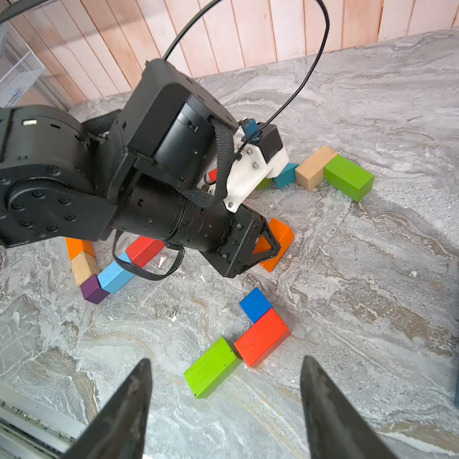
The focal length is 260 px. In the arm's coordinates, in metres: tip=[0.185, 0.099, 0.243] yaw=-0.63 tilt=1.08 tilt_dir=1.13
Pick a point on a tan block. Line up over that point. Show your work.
Tan block: pixel (310, 171)
Spot straight below the gripper: (300, 397)
Error right in the picture ≈ 0.057 m
Error up in the picture ≈ 0.264 m
Picture right, in the arm's axes = (cos(yaw), sin(yaw)) = (cos(-0.63), sin(-0.63)) = (0.808, -0.589)
Picture up, in the arm's axes = (-sin(yaw), cos(yaw)) = (0.589, 0.808)
Move = error right × picture right + error up × picture up = 0.057 × (0.808, -0.589) + 0.264 × (0.589, 0.808) = (0.202, 0.180) m
Target = tip + move = (0.185, 0.099) + (0.202, 0.180) = (0.387, 0.279) m
Distance to move = √(0.202² + 0.180²) = 0.271 m
Already lined up (within 0.02 m)? 0.271 ≥ 0.02, so no
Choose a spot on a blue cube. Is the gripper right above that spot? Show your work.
Blue cube: pixel (254, 303)
Spot straight below the gripper: (300, 397)
Error right in the picture ≈ -0.038 m
Error up in the picture ≈ 0.090 m
Picture right, in the arm's axes = (cos(yaw), sin(yaw)) = (cos(-0.63), sin(-0.63)) = (0.808, -0.589)
Picture up, in the arm's axes = (-sin(yaw), cos(yaw)) = (0.589, 0.808)
Move = error right × picture right + error up × picture up = -0.038 × (0.808, -0.589) + 0.090 × (0.589, 0.808) = (0.022, 0.095) m
Target = tip + move = (0.185, 0.099) + (0.022, 0.095) = (0.207, 0.194) m
Distance to move = √(0.022² + 0.095²) = 0.098 m
Lined up (within 0.02 m)? 0.098 ≥ 0.02, so no
